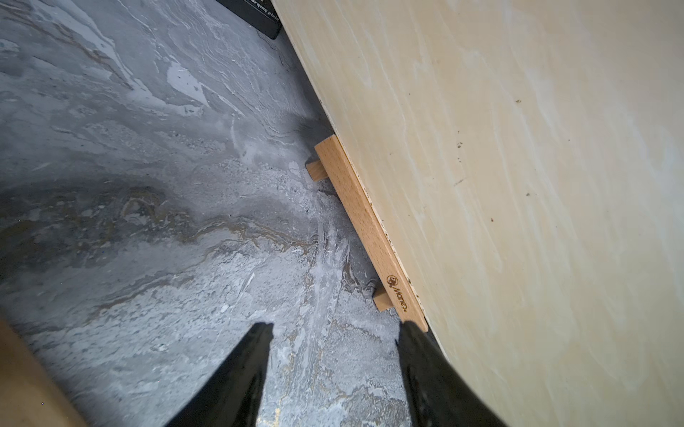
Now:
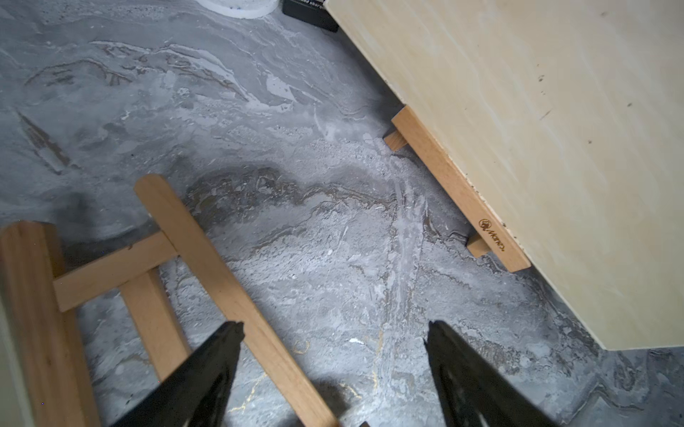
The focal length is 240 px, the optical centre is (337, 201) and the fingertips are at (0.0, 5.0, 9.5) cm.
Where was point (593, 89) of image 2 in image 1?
[499, 169]
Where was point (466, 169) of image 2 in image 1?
[383, 216]
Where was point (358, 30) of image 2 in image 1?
[300, 38]
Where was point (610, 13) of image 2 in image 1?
[523, 101]
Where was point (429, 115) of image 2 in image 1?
[356, 151]
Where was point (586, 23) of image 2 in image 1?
[503, 106]
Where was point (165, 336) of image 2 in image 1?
out of view
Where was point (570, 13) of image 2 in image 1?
[491, 92]
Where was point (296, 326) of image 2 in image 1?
[152, 424]
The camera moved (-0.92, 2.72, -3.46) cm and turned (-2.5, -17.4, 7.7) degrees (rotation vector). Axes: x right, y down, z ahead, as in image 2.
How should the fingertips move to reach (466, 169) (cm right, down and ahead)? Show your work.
Match in image 1: (383, 216)
Lens distortion: small, but non-square pixels can throw off triangulation
Depth by eye ~ 23.7 cm
Right of the camera ~ 12.8 cm
Down from the camera ~ -3.0 cm
Offset = (right, down, depth) - fingertips = (12.8, -3.0, 23.7) - (0.0, 5.0, 9.5) = (12.8, -8.0, 14.2) cm
Would closing now pinch that exact spot? no
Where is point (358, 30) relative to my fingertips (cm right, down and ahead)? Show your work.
Match in image 1: (300, 38)
Lens distortion: small
Corrected for the turn = (300, 38) rotated by (2.5, 17.4, -7.7) degrees = (350, 26)
Shift in x = 350 - 358 = -8 px, too small to triangulate
Depth by eye ~ 23.4 cm
Right of the camera ~ 2.1 cm
Down from the camera ~ -15.6 cm
Offset = (right, down, depth) - fingertips = (2.1, -15.6, 23.4) - (0.0, 5.0, 9.5) = (2.1, -20.6, 13.9) cm
Would closing now pinch that exact spot? no
